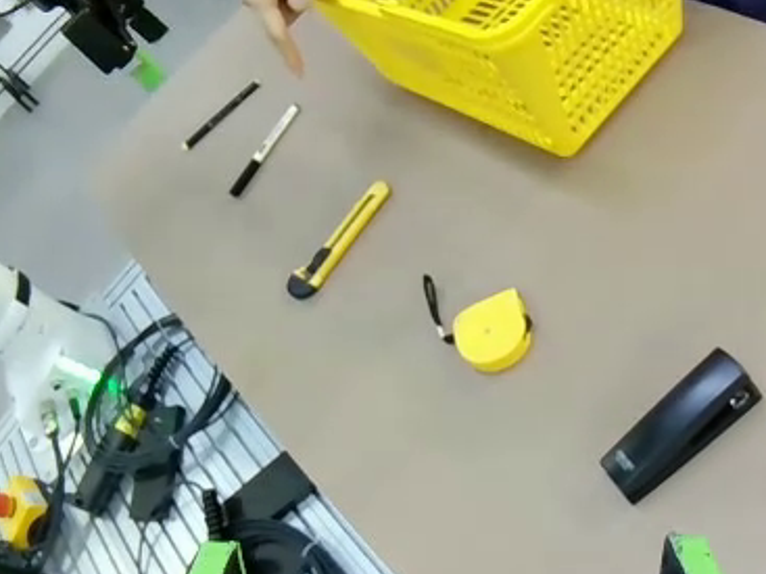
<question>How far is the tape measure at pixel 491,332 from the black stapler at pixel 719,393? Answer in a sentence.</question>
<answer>Measured point to point, the tape measure at pixel 491,332 and the black stapler at pixel 719,393 are 19.4 cm apart.</answer>
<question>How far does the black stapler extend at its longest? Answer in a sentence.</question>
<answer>The true length of the black stapler, not its pixel size, is 11.1 cm.</answer>
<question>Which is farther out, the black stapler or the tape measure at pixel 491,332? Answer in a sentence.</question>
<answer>Given the black stapler and the tape measure at pixel 491,332, the farther one from the lens is the tape measure.</answer>
